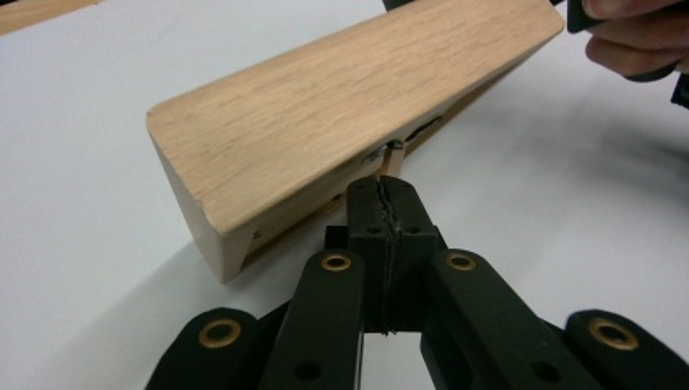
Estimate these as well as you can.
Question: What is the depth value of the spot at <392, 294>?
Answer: 0.072 meters.

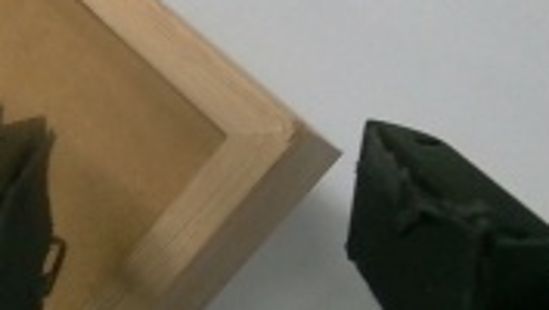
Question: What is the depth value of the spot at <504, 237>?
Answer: 0.076 meters.

